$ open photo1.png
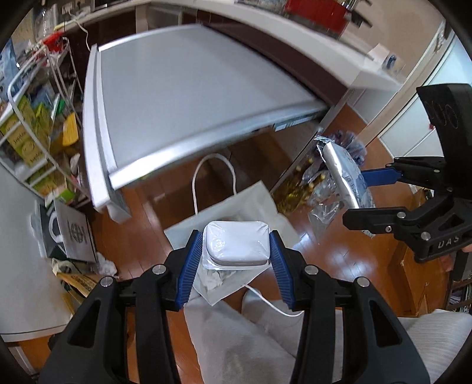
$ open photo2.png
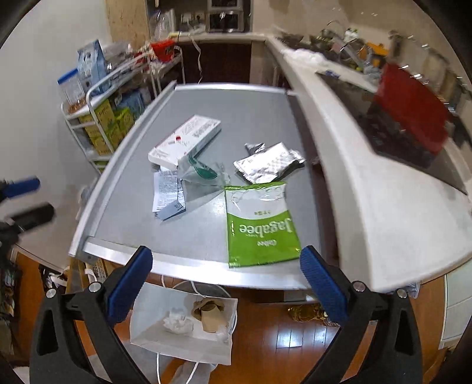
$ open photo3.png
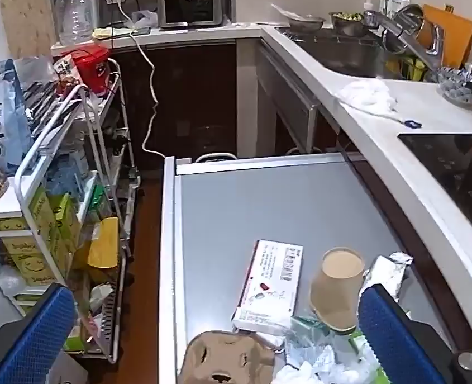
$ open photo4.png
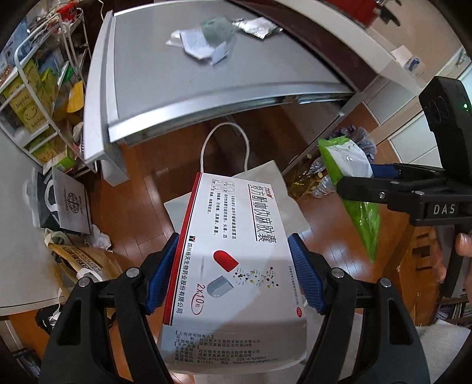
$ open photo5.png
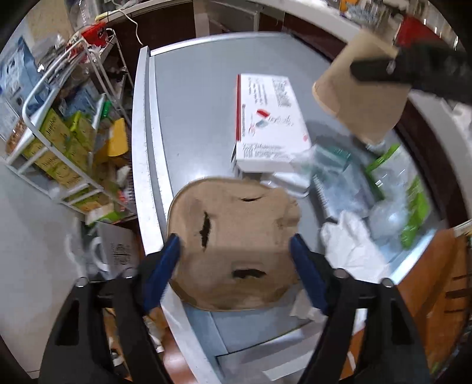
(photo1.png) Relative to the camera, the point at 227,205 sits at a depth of 39.7cm.
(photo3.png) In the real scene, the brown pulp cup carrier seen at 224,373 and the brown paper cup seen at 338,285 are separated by 16.2cm, point to point.
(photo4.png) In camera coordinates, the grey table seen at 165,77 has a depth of 16.4cm.
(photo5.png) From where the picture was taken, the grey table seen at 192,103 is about 21.2cm away.
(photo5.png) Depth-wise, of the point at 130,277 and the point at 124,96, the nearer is the point at 130,277.
